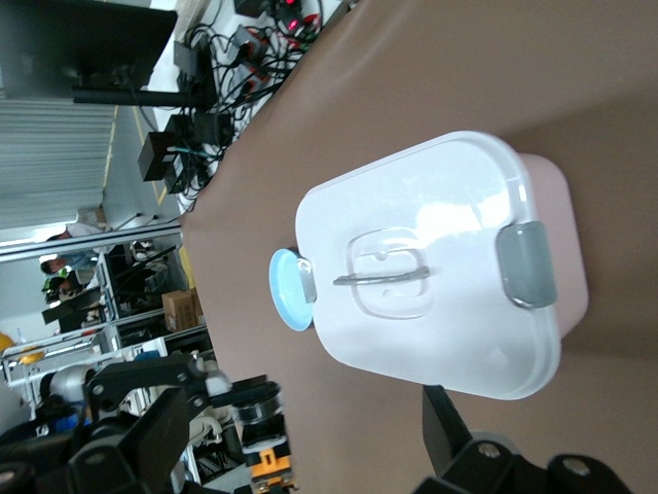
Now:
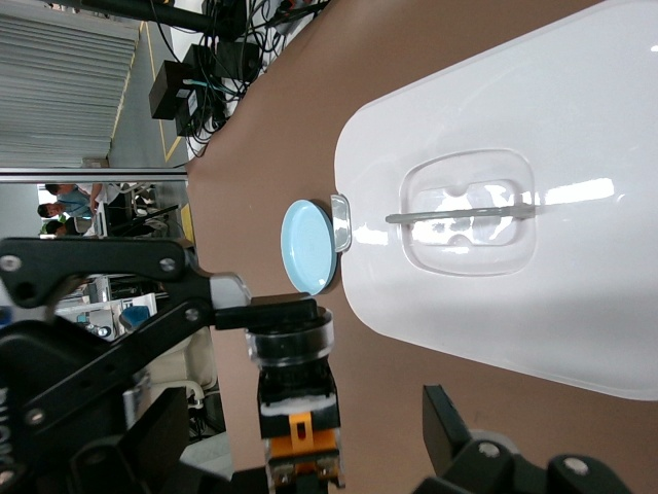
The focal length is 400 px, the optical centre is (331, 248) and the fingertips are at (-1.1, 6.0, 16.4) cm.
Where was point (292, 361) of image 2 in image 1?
[259, 420]
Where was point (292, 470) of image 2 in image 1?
[266, 483]
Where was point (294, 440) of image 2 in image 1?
[265, 466]
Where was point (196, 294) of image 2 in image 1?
[199, 390]
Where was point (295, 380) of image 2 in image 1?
[262, 430]
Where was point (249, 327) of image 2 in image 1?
[232, 404]
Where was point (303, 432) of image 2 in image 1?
[270, 460]
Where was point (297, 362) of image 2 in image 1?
[262, 420]
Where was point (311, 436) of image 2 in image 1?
[274, 462]
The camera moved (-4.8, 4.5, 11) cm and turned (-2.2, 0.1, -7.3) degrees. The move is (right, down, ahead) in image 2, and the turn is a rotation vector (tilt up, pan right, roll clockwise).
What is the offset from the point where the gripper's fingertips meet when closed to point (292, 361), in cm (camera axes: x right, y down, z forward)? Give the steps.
Same point in image 1: (259, 420)
Lens distortion: small
With the camera's turn undone = (259, 420) rotated by (2.2, -0.1, 7.3) degrees = (239, 392)
Shift in x = 239 - 292 = -53 px
Pixels from centre = 239 - 331 = -92 px
Depth = (focal length * move right - pixels from centre * move ahead) / shift = (400 * (-4.8) - (-92) * 11) / (-53) = (-1920 - (-1012)) / (-53) = -908 / (-53) = 17.1 cm
Right of the camera = (x - centre x) * depth / focal length = (292 - 331) * 17.1 / 400 = -1.7 cm
Down from the camera = (y - centre y) * depth / focal length = (361 - 248) * 17.1 / 400 = 4.8 cm
Offset = (right, down, depth) - fingertips = (-1.7, 4.8, 17.1) - (-1.1, 6.0, 16.4) = (-0.6, -1.2, 0.7) cm
Between the fingers? maybe
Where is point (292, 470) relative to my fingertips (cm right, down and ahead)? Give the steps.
Same point in image 1: (266, 483)
Lens distortion: small
With the camera's turn undone = (266, 483) rotated by (2.2, -0.1, 7.3) degrees = (239, 453)
Shift in x = 239 - 292 = -53 px
Pixels from centre = 239 - 331 = -92 px
Depth = (focal length * move right - pixels from centre * move ahead) / shift = (400 * (-4.8) - (-92) * 11) / (-53) = (-1920 - (-1012)) / (-53) = -908 / (-53) = 17.1 cm
Right of the camera ~ -1.7 cm
Down from the camera ~ 9.6 cm
Offset = (right, down, depth) - fingertips = (-1.7, 9.6, 17.1) - (-1.1, 6.0, 16.4) = (-0.6, 3.6, 0.7) cm
Between the fingers? no
